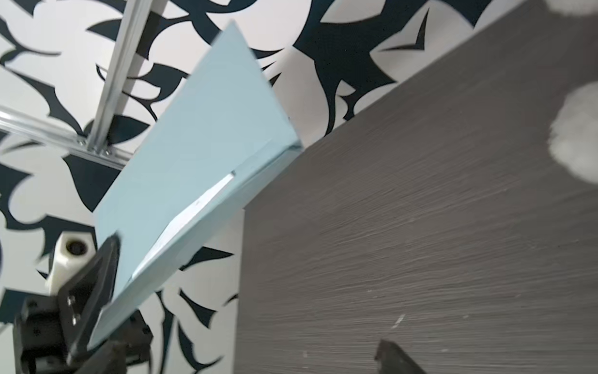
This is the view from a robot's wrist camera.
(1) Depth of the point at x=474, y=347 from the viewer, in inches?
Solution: 14.5 inches
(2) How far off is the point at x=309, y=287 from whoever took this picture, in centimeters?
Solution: 58.8 centimeters
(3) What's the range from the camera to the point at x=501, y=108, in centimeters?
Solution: 41.6 centimeters
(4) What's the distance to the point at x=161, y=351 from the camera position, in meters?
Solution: 0.685 meters
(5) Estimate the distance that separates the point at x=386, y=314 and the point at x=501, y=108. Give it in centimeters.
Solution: 27.6 centimeters
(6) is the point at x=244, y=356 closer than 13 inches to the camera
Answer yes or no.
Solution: no
